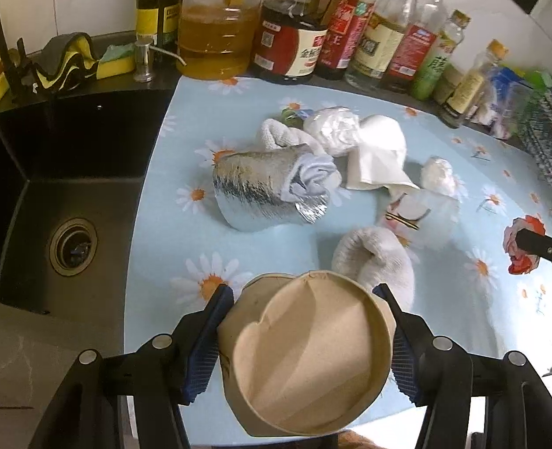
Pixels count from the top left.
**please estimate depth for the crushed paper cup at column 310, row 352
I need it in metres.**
0.074 metres

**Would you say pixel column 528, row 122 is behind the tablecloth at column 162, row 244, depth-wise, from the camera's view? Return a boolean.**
True

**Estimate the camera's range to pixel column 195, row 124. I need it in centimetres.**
29.3 centimetres

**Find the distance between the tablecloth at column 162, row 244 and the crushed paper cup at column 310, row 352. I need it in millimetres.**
179 millimetres

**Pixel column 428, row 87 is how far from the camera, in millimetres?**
413 millimetres

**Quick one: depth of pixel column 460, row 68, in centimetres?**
37.4 centimetres

